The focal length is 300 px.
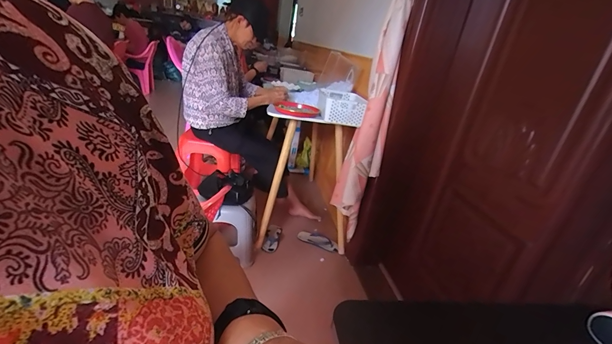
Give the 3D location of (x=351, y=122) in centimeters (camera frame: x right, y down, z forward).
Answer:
(20.1, -22.0, 133.1)

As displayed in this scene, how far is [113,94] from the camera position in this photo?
0.661 ft

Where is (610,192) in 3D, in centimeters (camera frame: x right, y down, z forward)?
(62.3, 4.1, 61.6)

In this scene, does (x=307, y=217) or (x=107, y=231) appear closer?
(x=107, y=231)

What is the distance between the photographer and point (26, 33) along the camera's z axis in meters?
0.164

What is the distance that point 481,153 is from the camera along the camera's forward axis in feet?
3.241

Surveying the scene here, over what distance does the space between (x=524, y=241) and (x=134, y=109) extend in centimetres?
97.1

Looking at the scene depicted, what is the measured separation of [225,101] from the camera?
4.603 feet

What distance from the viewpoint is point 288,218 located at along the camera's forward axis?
1854 millimetres

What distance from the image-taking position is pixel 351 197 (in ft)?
4.458

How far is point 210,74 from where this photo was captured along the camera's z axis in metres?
1.366

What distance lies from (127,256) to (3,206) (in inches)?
2.35

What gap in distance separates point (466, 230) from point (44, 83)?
45.65 inches

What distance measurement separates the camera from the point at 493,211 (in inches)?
36.90

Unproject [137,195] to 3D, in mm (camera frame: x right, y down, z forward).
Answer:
(-109, 16, 195)

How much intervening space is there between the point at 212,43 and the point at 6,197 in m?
1.377

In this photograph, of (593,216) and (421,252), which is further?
(421,252)

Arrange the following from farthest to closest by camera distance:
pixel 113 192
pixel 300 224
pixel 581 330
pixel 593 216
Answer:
pixel 300 224
pixel 593 216
pixel 581 330
pixel 113 192

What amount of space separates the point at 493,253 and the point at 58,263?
3.523 ft

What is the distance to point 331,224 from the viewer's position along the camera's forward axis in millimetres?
1941

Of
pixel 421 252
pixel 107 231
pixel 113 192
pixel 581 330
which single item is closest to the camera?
pixel 107 231

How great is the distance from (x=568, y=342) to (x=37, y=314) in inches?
21.07

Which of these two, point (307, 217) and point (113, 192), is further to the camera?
point (307, 217)
